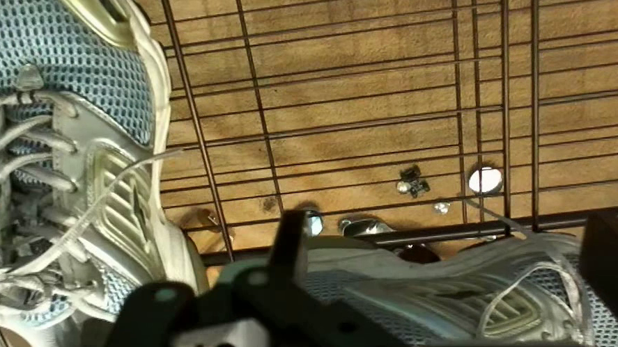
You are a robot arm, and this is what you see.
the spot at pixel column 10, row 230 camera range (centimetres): 24.9
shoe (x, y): column 447, row 291
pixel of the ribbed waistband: Not in frame.
